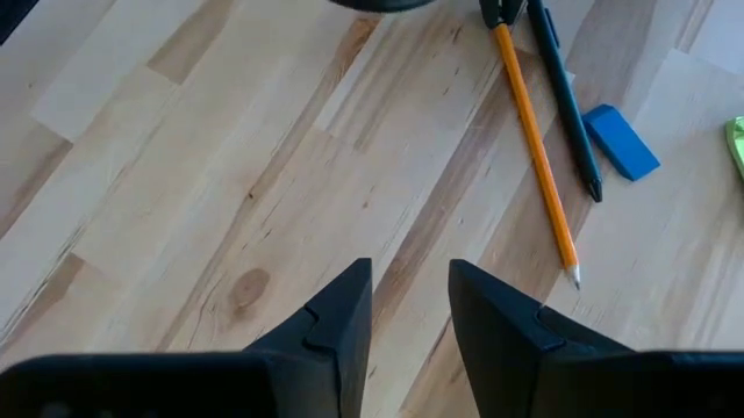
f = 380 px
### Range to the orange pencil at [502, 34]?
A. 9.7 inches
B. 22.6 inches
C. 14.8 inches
A.

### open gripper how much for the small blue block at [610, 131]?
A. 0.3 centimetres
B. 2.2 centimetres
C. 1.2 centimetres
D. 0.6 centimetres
B.

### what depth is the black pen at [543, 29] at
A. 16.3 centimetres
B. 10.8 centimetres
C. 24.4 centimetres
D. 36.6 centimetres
C.

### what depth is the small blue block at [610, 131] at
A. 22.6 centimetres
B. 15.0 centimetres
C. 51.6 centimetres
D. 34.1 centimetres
A.

